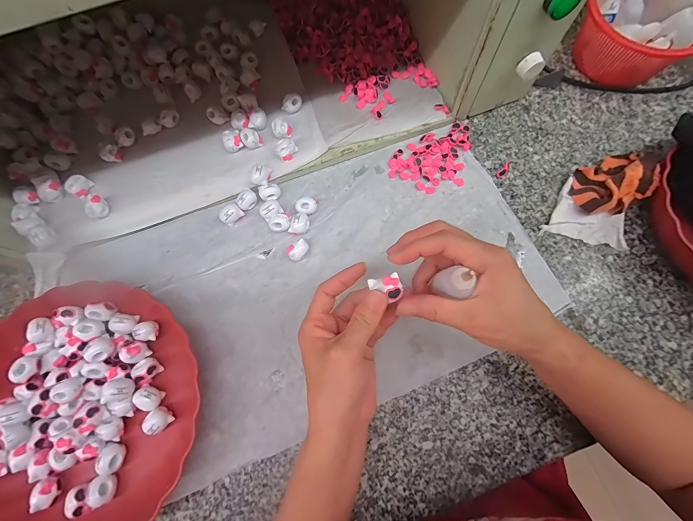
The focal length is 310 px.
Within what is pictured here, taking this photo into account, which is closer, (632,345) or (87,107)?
(632,345)

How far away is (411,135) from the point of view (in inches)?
15.78

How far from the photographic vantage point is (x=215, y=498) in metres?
0.302

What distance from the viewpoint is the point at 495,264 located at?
0.692 feet

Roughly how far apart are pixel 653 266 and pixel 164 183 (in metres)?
0.590

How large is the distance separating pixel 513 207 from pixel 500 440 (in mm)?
260

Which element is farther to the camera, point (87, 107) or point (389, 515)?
point (87, 107)

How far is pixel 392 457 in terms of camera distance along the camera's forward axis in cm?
30.6

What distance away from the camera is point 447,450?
306 mm

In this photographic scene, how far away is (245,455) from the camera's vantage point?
31.2 cm

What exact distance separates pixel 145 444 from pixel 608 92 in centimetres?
70.7

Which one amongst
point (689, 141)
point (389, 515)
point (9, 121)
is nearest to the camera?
point (389, 515)

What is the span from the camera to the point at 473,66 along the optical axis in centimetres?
33.0

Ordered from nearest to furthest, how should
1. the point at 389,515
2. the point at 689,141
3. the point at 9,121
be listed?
the point at 389,515 < the point at 689,141 < the point at 9,121

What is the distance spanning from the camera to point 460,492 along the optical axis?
29.6cm

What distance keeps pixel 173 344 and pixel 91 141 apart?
305 mm

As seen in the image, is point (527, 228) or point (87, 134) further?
point (87, 134)

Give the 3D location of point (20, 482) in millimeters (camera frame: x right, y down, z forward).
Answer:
(-318, 217, 299)

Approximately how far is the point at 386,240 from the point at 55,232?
386 mm

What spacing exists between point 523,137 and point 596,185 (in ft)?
0.342

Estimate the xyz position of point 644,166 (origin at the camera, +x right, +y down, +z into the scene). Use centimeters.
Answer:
(33.0, -10.4, 33.9)

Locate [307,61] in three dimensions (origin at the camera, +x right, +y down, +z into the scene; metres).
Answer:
(-0.053, -0.276, 0.426)

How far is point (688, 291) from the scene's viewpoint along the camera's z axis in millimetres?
339
